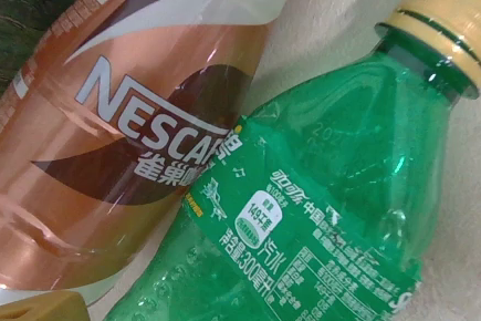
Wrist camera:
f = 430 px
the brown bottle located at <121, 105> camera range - 10.5 cm
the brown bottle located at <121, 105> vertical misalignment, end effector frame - Up by 3.5 cm
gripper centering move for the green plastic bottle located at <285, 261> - Left by 0.3 cm, up by 0.2 cm
